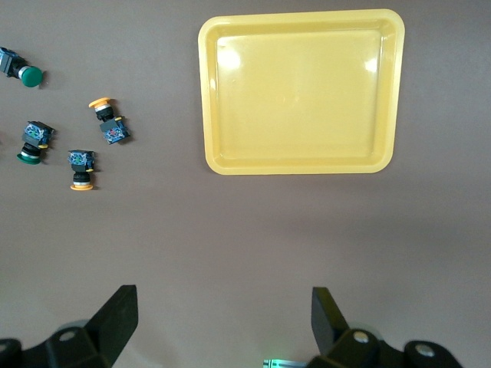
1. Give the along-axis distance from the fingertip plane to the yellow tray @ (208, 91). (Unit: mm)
Around 378 mm
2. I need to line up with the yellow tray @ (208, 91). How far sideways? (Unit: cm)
5 cm to the left
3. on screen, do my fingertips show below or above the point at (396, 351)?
Above
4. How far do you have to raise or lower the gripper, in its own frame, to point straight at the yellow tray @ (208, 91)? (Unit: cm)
18 cm up
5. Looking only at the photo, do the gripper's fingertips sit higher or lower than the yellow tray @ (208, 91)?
Lower
